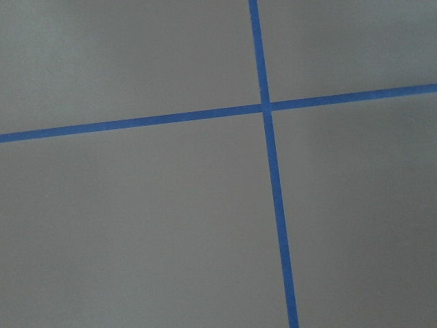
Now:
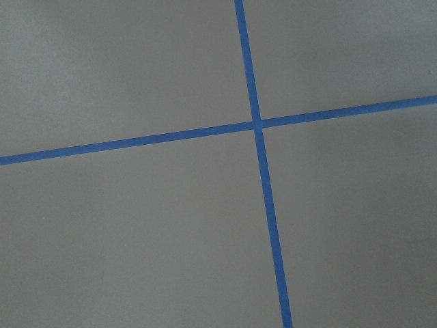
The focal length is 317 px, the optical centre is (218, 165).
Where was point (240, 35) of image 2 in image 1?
[251, 15]
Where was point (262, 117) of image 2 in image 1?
[271, 100]
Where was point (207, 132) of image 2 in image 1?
[215, 113]
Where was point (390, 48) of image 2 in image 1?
[403, 34]
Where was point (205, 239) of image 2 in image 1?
[210, 222]
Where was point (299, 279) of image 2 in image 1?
[304, 264]
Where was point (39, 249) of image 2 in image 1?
[41, 228]
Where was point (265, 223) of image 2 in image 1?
[272, 207]
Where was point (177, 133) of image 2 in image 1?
[184, 114]
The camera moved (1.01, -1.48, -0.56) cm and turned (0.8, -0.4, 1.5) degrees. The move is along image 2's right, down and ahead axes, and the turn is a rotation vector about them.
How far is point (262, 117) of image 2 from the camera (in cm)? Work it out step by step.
Match in image 1: (271, 100)
Lens distortion: small
With the camera's turn undone = (271, 100) rotated by (-0.8, 0.4, -1.5) degrees = (271, 103)
Shift in y = 103 - 117 = -14 px
Pixels from centre = 103 - 165 = -62 px
Depth = (focal length * move down - pixels from centre * move ahead) / shift = (317 * (-1.48) - (-62) * (-0.56)) / (-14) = (-469.16 - 34.72) / (-14) = -503.88 / (-14) = 36.0 cm
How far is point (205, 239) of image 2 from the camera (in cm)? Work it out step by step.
Match in image 1: (210, 222)
Lens distortion: small
With the camera's turn undone = (210, 222) rotated by (-0.8, 0.4, -1.5) degrees = (214, 227)
Shift in y = 227 - 239 = -12 px
Pixels from centre = 227 - 165 = 62 px
Depth = (focal length * move down - pixels from centre * move ahead) / shift = (317 * (-1.48) - 62 * (-0.56)) / (-12) = (-469.16 - (-34.72)) / (-12) = -434.44 / (-12) = 36.2 cm
